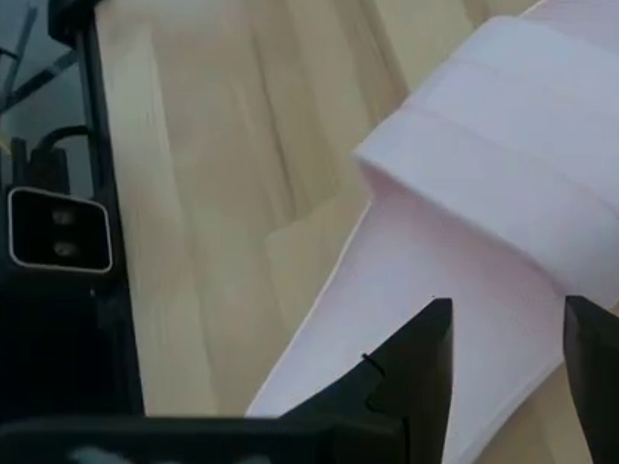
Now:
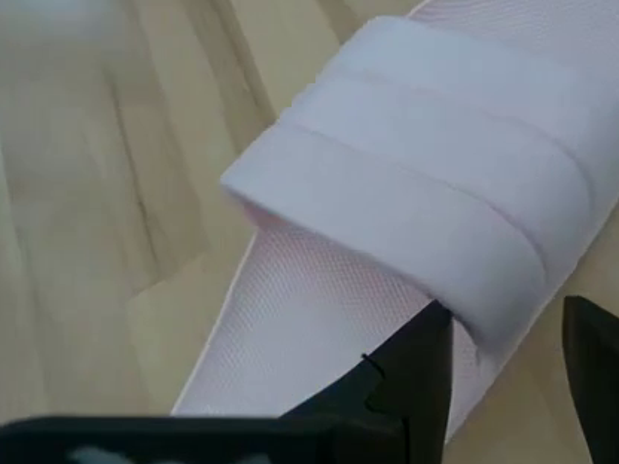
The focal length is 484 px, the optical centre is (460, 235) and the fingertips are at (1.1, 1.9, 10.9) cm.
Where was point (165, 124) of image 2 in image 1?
[304, 84]
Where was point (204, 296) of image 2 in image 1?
[334, 235]
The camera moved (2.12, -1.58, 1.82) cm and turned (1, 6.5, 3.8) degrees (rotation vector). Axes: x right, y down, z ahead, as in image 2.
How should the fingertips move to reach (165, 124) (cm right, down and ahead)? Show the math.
Match in image 1: (304, 84)
Lens distortion: small
With the camera's turn undone = (304, 84) rotated by (-1, -6.5, -3.8) degrees = (232, 99)
Disparity in x = 232 − 165 = 67 px
Pixels from centre = 232 − 460 = -228 px
Depth = (focal length × move right − pixels from centre × move ahead) / disparity = (484 × 2.12 − (-228) × 1.82) / 67 = (1026.08 − (-414.96)) / 67 = 1441.04 / 67 = 21.5 cm
Right of the camera ≈ -13.3 cm
Down from the camera ≈ -5.0 cm
From the fingertips = (right, down, depth) − fingertips = (-13.3, -5.0, 21.5) − (1.1, 1.9, 10.9) = (-14.4, -6.9, 10.6) cm
Between the fingers? no
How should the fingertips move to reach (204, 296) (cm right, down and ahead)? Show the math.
Match in image 1: (334, 235)
Lens distortion: small
With the camera's turn undone = (334, 235) rotated by (-1, -6.5, -3.8) degrees = (274, 254)
Disparity in x = 274 − 204 = 70 px
Pixels from centre = 274 − 460 = -186 px
Depth = (focal length × move right − pixels from centre × move ahead) / disparity = (484 × 2.12 − (-186) × 1.82) / 70 = (1026.08 − (-338.52)) / 70 = 1364.6 / 70 = 19.5 cm
Right of the camera = (x − centre x) × depth / focal length = (204 − 460) × 19.5 / 484 = -10.3 cm
Down from the camera = (y − centre y) × depth / focal length = (296 − 235) × 19.5 / 484 = 2.5 cm
From the fingertips = (right, down, depth) − fingertips = (-10.3, 2.5, 19.5) − (1.1, 1.9, 10.9) = (-11.4, 0.6, 8.6) cm
Between the fingers? no
